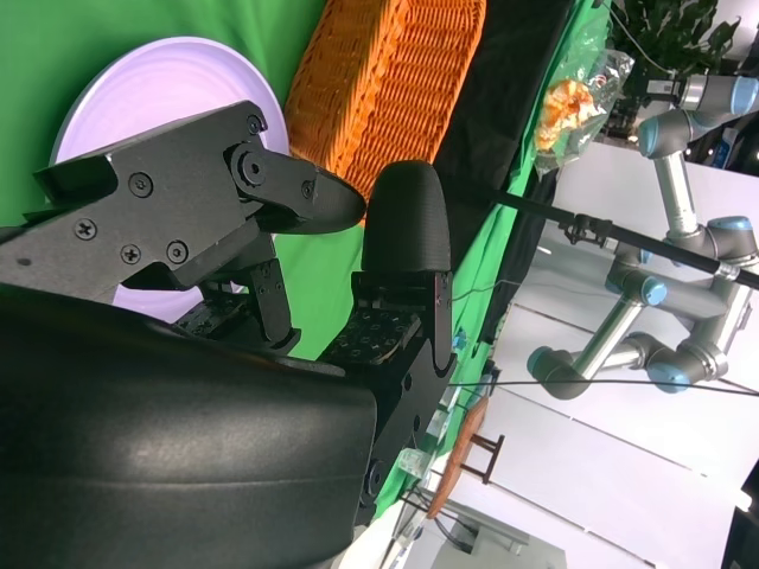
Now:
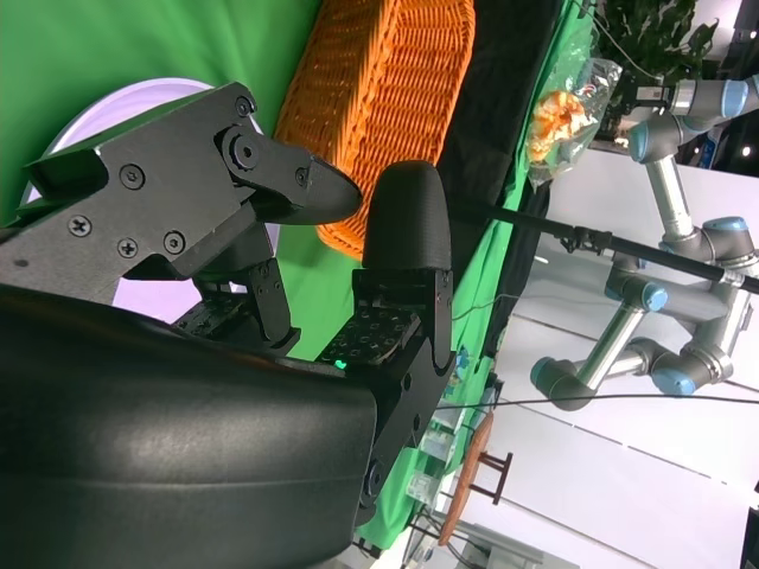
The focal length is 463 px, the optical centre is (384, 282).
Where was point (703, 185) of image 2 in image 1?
[710, 183]
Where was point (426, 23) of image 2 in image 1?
[438, 3]
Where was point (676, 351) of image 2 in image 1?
[673, 347]
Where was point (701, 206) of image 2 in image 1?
[707, 204]
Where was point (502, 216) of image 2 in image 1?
[506, 200]
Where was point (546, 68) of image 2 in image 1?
[557, 56]
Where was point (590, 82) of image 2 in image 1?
[600, 73]
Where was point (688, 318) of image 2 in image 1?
[686, 315]
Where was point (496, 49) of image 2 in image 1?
[509, 34]
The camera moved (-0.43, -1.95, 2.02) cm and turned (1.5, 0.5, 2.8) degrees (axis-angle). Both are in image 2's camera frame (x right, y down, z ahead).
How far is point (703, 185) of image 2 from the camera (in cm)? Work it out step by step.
Same point in image 1: (710, 183)
Lens distortion: small
Without the rotation = (710, 183) rotated by (-1.5, -0.5, -2.8) degrees = (697, 181)
Disparity in x = 697 - 703 = -6 px, too small to triangulate
Estimated depth ~ 175.6 cm
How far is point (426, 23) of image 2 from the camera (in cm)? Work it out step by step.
Same point in image 1: (438, 3)
Lens distortion: small
Without the rotation = (438, 3) rotated by (-1.5, -0.5, -2.8) degrees = (420, 17)
Disparity in x = 420 - 426 = -6 px, too small to triangulate
Estimated depth ~ 47.9 cm
